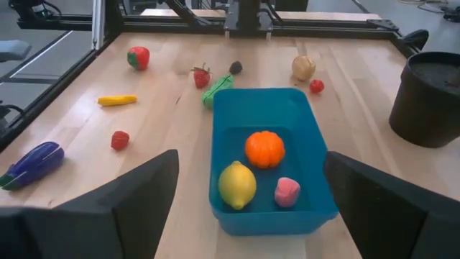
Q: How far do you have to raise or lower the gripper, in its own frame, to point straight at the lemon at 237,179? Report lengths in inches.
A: You'd move 3.4in down.
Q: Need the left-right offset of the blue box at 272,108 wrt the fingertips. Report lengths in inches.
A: Something like 2.1in right.
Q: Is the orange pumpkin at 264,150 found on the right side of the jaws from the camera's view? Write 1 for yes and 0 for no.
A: 1
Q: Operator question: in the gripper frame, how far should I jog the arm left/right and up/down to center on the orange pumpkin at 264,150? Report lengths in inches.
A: The gripper should go 1.3in right and 2.9in down.
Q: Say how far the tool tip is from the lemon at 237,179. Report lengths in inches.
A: Around 6.0in, I'd say.
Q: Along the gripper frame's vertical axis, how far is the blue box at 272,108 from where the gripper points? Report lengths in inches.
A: You'd move 1.6in down.
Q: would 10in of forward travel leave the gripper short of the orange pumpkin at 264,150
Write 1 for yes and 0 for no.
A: 0
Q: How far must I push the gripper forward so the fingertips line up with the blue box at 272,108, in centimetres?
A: About 24.7cm along the axis.
